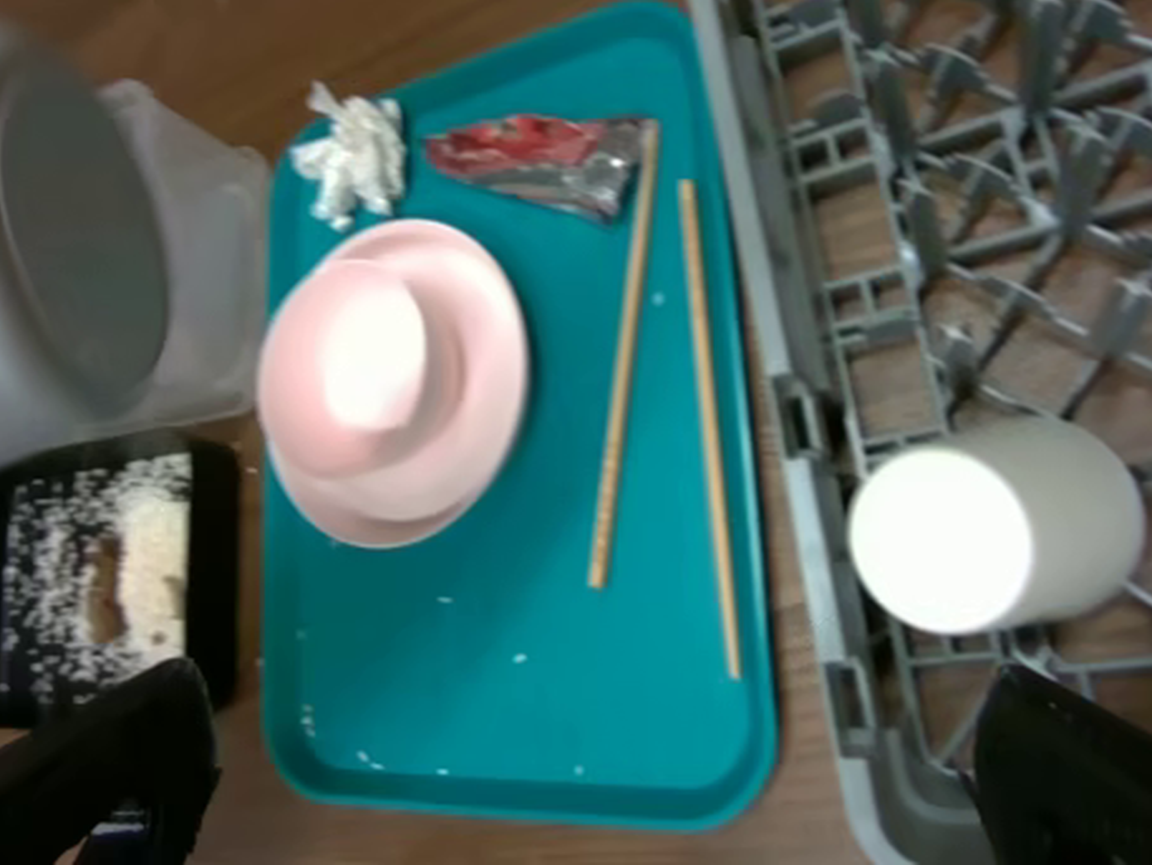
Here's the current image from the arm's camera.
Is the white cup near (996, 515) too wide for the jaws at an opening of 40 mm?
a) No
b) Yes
b
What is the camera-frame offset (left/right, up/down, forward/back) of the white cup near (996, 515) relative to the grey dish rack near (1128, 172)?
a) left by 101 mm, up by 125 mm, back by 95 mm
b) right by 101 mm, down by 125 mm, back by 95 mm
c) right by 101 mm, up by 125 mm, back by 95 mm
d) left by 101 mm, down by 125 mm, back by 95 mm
d
